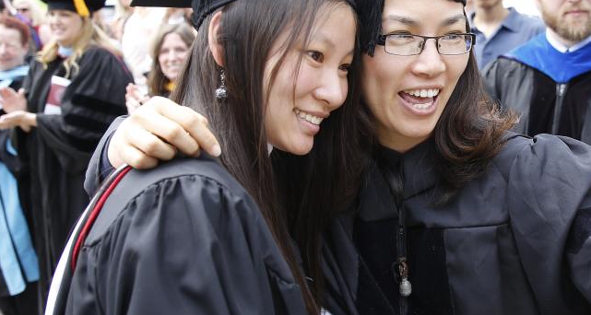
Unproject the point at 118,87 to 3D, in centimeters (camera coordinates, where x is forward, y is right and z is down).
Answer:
(510, -105, -43)

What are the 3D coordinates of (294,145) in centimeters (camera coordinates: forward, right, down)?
(163, 0, -3)

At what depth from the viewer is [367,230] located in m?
1.82

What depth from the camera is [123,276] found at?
4.34ft

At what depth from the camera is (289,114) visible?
161 centimetres

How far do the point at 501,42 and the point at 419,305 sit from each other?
3825 millimetres

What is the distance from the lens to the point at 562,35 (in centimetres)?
375

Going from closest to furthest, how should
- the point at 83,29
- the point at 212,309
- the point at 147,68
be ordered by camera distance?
the point at 212,309 < the point at 83,29 < the point at 147,68

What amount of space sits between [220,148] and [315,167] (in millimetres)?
337

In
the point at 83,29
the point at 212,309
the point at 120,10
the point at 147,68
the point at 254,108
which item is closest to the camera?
the point at 212,309

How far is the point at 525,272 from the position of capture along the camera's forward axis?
169cm

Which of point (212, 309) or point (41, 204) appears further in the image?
point (41, 204)

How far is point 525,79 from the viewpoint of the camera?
3.89m

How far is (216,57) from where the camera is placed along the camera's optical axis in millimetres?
1655

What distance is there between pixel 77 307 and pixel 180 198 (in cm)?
24

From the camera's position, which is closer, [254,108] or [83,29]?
[254,108]

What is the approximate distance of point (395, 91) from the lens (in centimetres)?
175

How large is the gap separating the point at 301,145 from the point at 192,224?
0.36 meters

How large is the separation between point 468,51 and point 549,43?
2250mm

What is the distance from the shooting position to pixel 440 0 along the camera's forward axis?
1.74 m

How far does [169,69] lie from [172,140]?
3508mm

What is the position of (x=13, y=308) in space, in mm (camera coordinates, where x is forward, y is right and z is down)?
(5883, -1872, 1014)

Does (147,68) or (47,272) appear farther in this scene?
(147,68)
